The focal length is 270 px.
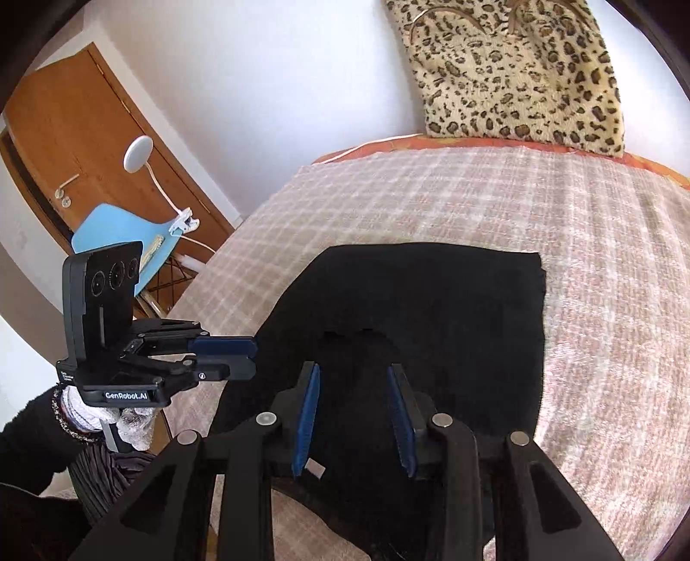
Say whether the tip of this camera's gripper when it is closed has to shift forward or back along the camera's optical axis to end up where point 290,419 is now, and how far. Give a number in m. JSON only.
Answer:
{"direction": "back", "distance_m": 0.050}

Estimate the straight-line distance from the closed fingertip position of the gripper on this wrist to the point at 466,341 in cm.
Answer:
7.8

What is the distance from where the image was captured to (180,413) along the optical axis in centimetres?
25.8

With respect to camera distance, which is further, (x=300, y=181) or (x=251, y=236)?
(x=300, y=181)

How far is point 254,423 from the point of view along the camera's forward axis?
7.4 centimetres

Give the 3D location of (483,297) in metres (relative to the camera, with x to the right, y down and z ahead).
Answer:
(0.091, -0.001, 0.162)

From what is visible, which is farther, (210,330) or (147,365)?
(210,330)

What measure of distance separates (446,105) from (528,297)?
0.39m

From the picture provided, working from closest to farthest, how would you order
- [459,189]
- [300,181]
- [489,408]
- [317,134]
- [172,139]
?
[489,408], [459,189], [300,181], [317,134], [172,139]

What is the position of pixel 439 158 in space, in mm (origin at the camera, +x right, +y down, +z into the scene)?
(138, -213, 344)

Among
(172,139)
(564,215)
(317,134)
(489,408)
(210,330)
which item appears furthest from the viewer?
(172,139)

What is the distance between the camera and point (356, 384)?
0.571 feet

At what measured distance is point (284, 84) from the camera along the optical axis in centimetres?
58.2

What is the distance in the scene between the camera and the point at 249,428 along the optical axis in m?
0.07

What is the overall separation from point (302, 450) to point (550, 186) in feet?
1.07

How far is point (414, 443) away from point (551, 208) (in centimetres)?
25.7

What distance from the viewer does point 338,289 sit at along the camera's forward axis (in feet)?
0.75

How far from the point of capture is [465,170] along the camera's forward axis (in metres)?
0.29

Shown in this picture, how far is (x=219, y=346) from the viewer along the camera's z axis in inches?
7.33

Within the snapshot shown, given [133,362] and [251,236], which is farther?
[251,236]

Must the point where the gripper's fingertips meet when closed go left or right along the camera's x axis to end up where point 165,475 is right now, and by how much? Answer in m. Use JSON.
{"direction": "left", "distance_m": 0.052}

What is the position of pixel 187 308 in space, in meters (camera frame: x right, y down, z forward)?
(-0.302, 0.016, 0.437)

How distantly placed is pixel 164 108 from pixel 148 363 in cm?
176.5

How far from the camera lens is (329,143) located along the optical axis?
71.5 centimetres

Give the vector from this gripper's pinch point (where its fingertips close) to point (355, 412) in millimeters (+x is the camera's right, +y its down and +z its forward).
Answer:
(4, 37, 32)

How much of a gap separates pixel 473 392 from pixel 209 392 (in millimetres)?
260

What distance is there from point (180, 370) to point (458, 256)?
21.5cm
